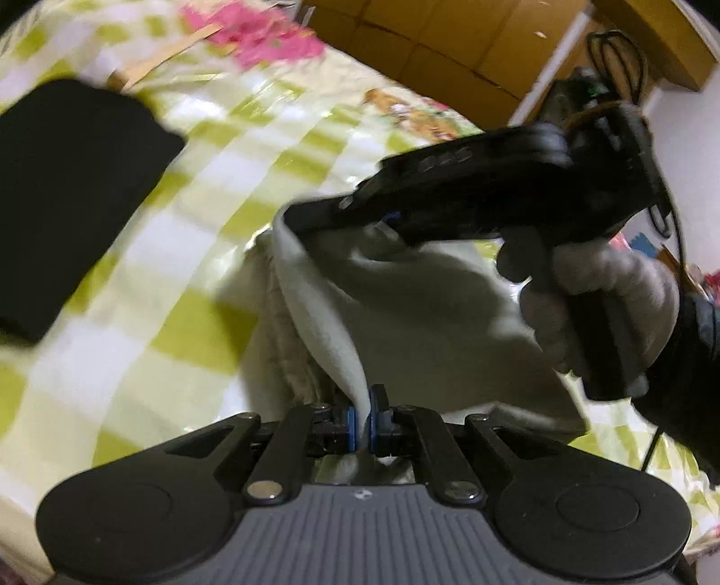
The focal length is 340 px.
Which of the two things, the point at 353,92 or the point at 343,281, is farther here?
the point at 353,92

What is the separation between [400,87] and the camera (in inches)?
39.53

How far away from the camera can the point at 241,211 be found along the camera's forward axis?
25.2 centimetres

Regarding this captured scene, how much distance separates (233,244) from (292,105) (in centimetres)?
32.7

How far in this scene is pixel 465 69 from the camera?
171.6 cm

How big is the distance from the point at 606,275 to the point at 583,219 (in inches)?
1.08

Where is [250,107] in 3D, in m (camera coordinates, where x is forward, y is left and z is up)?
(0.377, 0.152, 0.278)

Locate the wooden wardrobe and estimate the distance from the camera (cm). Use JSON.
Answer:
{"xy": [450, 41], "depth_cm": 158.4}

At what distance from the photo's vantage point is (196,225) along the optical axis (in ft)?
0.74

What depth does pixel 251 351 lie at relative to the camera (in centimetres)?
18.5

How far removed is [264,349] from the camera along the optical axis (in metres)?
0.19

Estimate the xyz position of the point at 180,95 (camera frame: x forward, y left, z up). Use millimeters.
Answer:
(303, 222, 265)

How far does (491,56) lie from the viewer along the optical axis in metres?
1.60

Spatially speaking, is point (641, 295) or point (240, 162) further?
point (240, 162)

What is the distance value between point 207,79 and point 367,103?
17.85 inches

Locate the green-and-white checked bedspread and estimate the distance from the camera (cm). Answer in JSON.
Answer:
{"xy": [188, 252], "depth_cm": 21.1}

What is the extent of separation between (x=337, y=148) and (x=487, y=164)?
1.094 feet

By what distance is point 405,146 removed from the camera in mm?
509

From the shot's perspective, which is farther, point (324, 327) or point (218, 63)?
point (218, 63)
